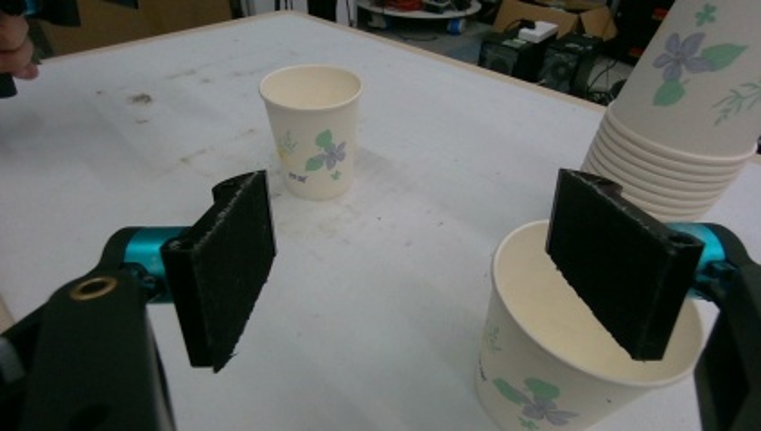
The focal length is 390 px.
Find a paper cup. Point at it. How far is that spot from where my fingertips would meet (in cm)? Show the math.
Where the fingertips would meet: pixel (411, 237), depth ≈ 11.2 cm
Paper cup: pixel (309, 94), depth ≈ 29.7 cm
Ahead = object depth - fingertip depth = 29.7 - 11.2 = 18.5 cm
Right of the fingertips ≈ -6.3 cm
Down from the fingertips ≈ -9.8 cm
Straight-line distance = √(ahead² + right² + down²) = √(18.5² + (-6.3)² + (-9.8)²) = 21.9 cm
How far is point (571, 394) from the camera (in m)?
0.129
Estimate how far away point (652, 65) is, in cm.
19.3
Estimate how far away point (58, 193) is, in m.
0.294
